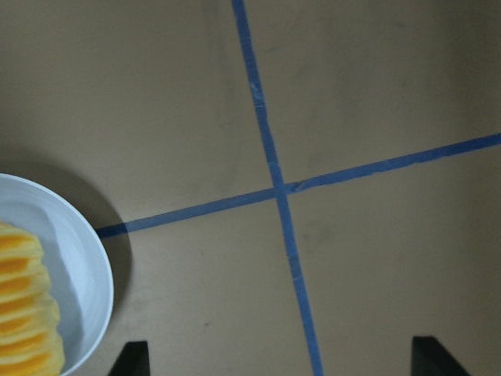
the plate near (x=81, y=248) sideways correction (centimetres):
16.0 left
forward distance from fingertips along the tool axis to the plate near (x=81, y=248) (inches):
9.0
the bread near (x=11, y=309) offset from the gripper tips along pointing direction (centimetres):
18.2
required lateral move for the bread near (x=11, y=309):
left
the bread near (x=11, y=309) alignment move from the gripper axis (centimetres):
20.1 left / 5.7 down
